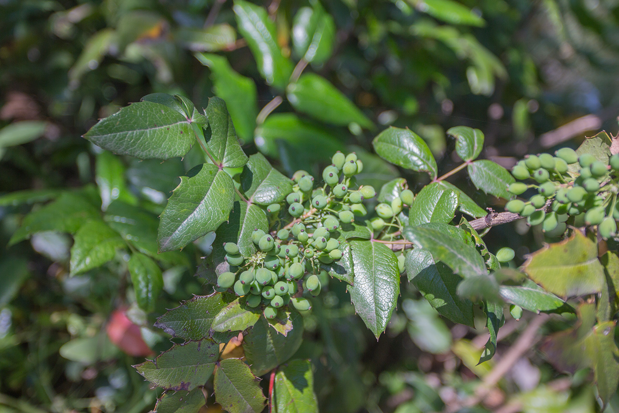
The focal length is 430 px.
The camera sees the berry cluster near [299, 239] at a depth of 8.0 in.
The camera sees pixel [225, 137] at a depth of 8.5 in.
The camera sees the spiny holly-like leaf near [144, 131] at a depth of 7.8 in.
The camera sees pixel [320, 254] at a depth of 8.2 in.
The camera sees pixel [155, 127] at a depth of 7.9 in.
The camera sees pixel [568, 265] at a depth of 7.7 in.
